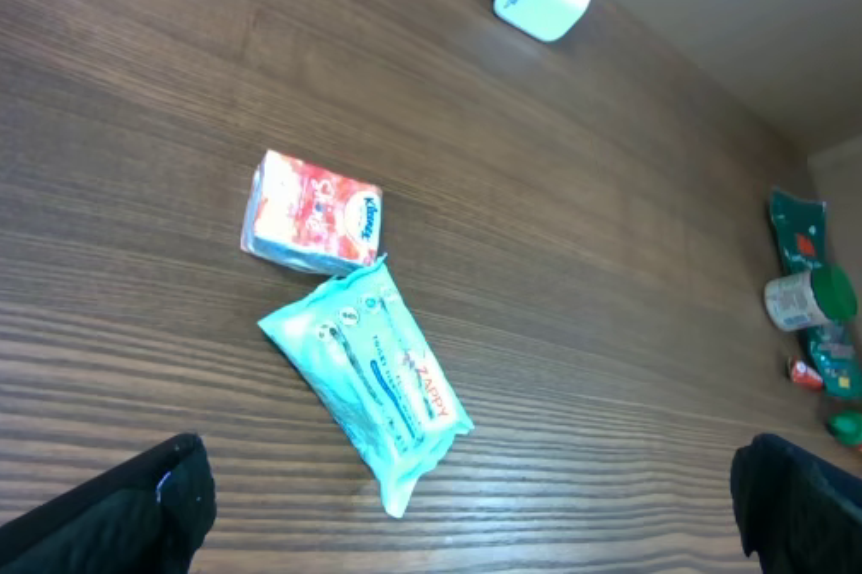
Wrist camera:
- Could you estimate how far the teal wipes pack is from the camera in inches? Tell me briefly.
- Somewhere near 11.5 in.
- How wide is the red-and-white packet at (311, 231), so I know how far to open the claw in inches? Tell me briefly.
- roughly 2.9 in
